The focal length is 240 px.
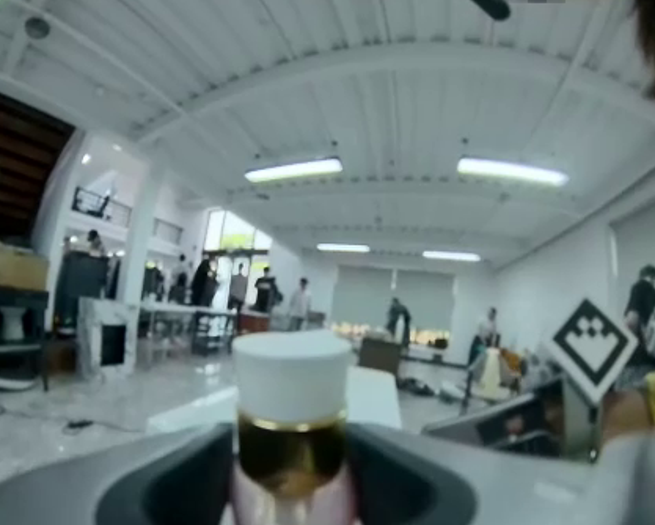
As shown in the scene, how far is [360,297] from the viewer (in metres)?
5.638

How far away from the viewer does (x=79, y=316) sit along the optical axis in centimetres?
150.9

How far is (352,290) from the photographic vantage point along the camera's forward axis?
571.0 cm

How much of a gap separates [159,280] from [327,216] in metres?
3.239

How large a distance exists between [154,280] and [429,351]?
573.7 centimetres

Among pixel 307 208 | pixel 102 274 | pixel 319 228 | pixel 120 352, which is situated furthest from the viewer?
pixel 319 228

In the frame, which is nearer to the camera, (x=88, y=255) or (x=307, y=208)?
(x=88, y=255)

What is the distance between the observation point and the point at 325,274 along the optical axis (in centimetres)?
577.6

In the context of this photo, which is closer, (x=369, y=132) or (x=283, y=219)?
(x=369, y=132)

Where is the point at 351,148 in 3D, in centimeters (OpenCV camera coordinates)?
(29.6, -133.1, 275.2)

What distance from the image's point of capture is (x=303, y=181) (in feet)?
11.510

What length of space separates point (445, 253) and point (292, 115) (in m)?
4.032

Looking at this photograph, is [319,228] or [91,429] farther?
[319,228]

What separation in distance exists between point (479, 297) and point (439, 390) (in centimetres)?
300.5

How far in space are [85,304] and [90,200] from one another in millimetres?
6624

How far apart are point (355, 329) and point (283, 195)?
3.491 metres

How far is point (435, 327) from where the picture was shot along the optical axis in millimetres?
5346

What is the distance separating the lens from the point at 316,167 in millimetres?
2597

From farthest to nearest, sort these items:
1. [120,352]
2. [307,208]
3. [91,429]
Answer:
[307,208], [120,352], [91,429]

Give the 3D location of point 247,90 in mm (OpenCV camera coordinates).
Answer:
(-594, -1453, 1736)

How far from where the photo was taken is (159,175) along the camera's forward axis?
252.8 centimetres

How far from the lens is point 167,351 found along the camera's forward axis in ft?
8.770

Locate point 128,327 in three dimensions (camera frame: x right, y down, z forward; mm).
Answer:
(-1946, 577, 1761)
